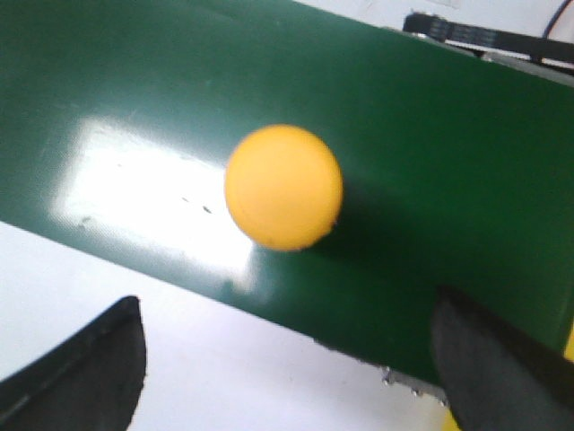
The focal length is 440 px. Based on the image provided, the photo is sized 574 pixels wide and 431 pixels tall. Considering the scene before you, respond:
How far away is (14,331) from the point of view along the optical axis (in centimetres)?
28.8

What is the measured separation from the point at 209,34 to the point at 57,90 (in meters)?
0.079

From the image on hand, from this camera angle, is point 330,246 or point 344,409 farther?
point 344,409

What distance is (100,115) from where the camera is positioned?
0.217 m

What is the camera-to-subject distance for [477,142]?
0.684 ft

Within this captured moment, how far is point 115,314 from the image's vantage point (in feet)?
0.334

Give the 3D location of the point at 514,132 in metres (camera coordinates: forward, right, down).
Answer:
(0.208, 0.107, -0.034)

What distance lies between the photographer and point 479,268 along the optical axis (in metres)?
0.206

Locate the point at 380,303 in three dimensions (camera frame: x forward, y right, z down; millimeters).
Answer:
(208, 45, 46)

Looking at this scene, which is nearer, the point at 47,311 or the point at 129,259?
the point at 129,259

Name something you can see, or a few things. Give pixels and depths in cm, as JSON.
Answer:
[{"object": "green belt", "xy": [108, 81], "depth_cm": 21.8}, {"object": "yellow button", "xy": [282, 186], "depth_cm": 12.1}]

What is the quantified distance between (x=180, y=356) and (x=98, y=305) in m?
0.062

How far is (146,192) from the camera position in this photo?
21.5cm

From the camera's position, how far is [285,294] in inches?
8.28

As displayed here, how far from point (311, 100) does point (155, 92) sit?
76mm

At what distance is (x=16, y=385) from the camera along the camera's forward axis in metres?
0.075

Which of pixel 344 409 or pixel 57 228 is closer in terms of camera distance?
pixel 57 228

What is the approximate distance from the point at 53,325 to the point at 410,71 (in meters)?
0.263
